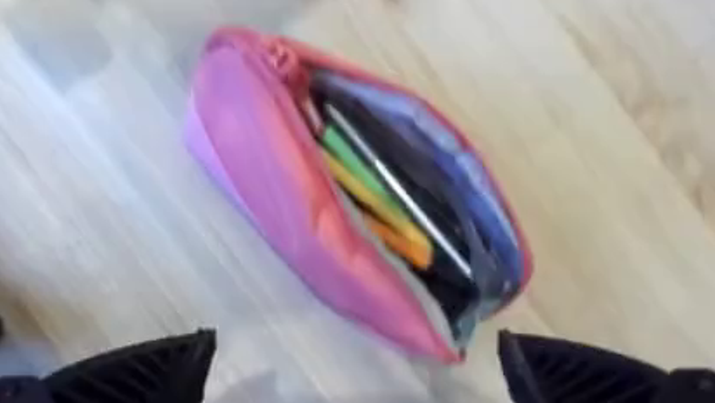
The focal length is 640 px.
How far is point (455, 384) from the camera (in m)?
0.415
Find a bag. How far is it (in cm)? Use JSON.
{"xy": [368, 247], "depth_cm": 33.5}
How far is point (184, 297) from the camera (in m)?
0.402
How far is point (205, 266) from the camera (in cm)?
40.4
